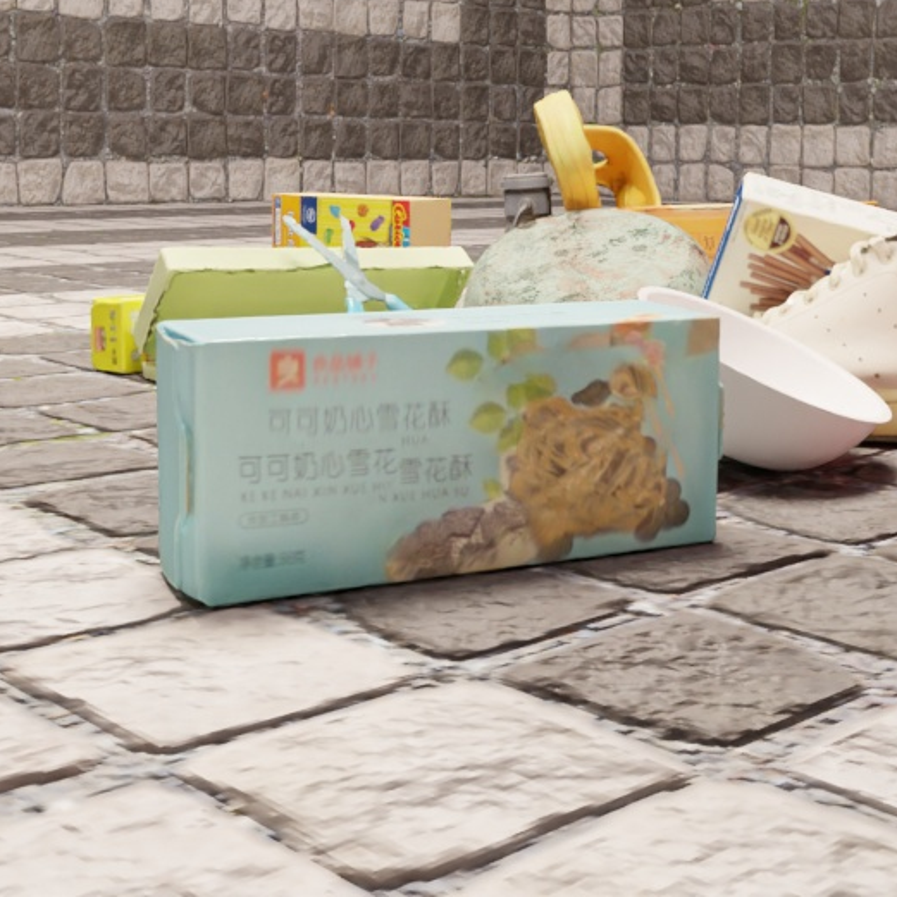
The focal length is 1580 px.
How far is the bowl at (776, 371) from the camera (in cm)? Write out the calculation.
Endpoints: (638, 293), (891, 419)
Actual span ≈ 11.2 cm
Span in pixels = sqrt((891 - 638)^2 + (419 - 293)^2) = 283 px
Depth = focal length * actual span / span in pixels = 1580 * 11.2 / 283 = 62.5 cm
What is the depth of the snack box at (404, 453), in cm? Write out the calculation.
Endpoints: (157, 463), (722, 439)
Actual span ≈ 17.3 cm
Span in pixels = sqrt((722 - 157)^2 + (463 - 439)^2) = 566 px
Depth = focal length * actual span / span in pixels = 1580 * 17.3 / 566 = 48.3 cm
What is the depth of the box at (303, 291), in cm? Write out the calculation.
Endpoints: (134, 327), (466, 252)
Actual span ≈ 18.7 cm
Span in pixels = sqrt((466 - 134)^2 + (327 - 252)^2) = 340 px
Depth = focal length * actual span / span in pixels = 1580 * 18.7 / 340 = 86.9 cm
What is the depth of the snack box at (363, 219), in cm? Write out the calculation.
Endpoints: (274, 219), (451, 219)
Actual span ≈ 11.9 cm
Span in pixels = 451 - 274 = 177 px
Depth = focal length * actual span / span in pixels = 1580 * 11.9 / 177 = 106.2 cm
